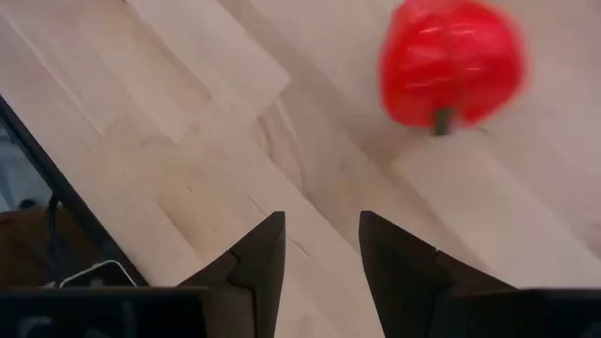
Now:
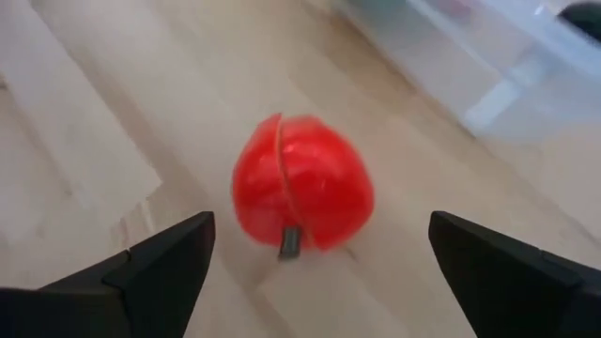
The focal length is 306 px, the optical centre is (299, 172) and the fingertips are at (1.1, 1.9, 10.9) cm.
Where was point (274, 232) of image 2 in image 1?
[426, 115]
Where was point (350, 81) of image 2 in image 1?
out of view
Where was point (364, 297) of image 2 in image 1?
[496, 168]
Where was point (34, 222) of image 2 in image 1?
[188, 122]
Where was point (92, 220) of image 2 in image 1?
[234, 118]
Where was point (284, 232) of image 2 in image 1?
[436, 114]
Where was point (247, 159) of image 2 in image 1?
[397, 48]
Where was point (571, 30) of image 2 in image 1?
out of view
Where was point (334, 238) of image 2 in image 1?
[483, 114]
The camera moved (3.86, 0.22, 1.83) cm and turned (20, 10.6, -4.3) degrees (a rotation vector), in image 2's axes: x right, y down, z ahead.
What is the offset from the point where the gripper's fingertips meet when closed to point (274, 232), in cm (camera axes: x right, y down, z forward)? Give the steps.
In image 1: (426, 115)
Lens distortion: small
Corrected for the turn = (426, 115) rotated by (-20, -10.6, 4.3) degrees = (363, 230)
Parallax in x = 363 - 274 = 89 px
Pixels from centre = 363 - 299 = 64 px
Depth = (focal length × move right - pixels from centre × move ahead) / parallax = (306 × 3.86 - 64 × 1.83) / 89 = (1181.16 - 117.12) / 89 = 1064.04 / 89 = 12.0 cm
Right of the camera = (x - centre x) × depth / focal length = (274 - 299) × 12.0 / 306 = -1.0 cm
Down from the camera = (y - centre y) × depth / focal length = (232 - 172) × 12.0 / 306 = 2.4 cm
Offset = (right, down, depth) - fingertips = (-1.0, 2.4, 12.0) - (1.1, 1.9, 10.9) = (-2.1, 0.5, 1.1) cm
If I closed now, would that point be between the fingertips? maybe
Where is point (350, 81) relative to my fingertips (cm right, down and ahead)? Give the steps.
In image 1: out of view, so can't triangulate
Depth by eye ≈ 17.1 cm
Right of the camera = (x - centre x) × depth / focal length = (350 - 299) × 17.1 / 306 = 2.9 cm
Down from the camera = (y - centre y) × depth / focal length = (81 - 172) × 17.1 / 306 = -5.1 cm
Offset = (right, down, depth) - fingertips = (2.9, -5.1, 17.1) - (1.1, 1.9, 10.9) = (1.8, -7.0, 6.2) cm
If I closed now, would that point be between the fingertips? no
